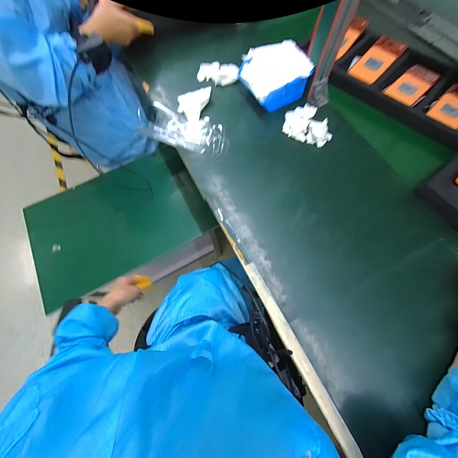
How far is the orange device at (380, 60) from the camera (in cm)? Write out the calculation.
Edges: (396, 41), (357, 79)
Actual size ≈ 13.8 cm
Size in pixels = sqrt((396 - 357)^2 + (79 - 41)^2) = 54 px
Focal length ≈ 210 px
Depth = focal length * actual size / size in pixels = 210 * 13.8 / 54 = 53.7 cm
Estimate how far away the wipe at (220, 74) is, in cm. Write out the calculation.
Edges: (197, 72), (238, 78)
Actual size ≈ 11.0 cm
Size in pixels = sqrt((238 - 197)^2 + (78 - 72)^2) = 41 px
Depth = focal length * actual size / size in pixels = 210 * 11.0 / 41 = 56.3 cm
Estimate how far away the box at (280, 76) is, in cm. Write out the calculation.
Edges: (251, 48), (296, 101)
Actual size ≈ 17.0 cm
Size in pixels = sqrt((296 - 251)^2 + (101 - 48)^2) = 70 px
Depth = focal length * actual size / size in pixels = 210 * 17.0 / 70 = 51.0 cm
